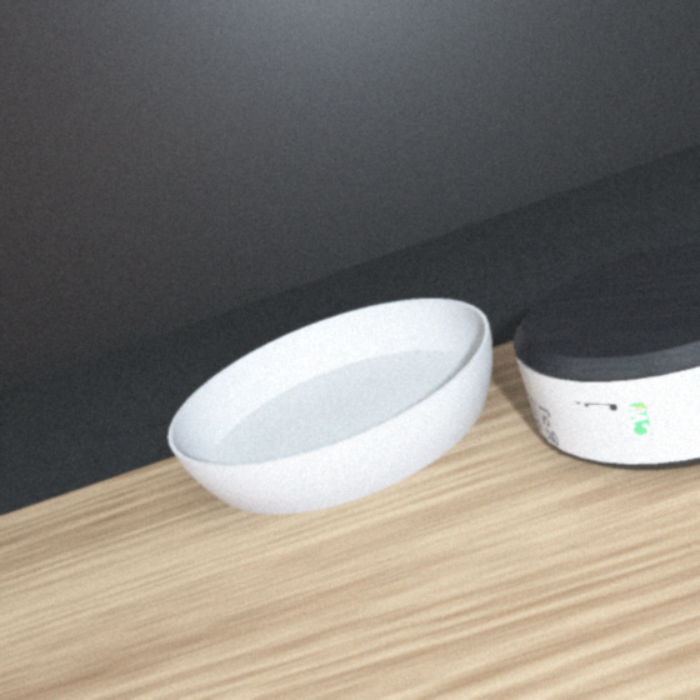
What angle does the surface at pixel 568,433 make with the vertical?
0°
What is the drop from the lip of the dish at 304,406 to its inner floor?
1.9 cm
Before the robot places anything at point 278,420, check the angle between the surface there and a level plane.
0°
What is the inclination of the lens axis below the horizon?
20°
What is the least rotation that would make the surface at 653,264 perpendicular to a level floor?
90°
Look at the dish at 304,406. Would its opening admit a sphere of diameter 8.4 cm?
yes
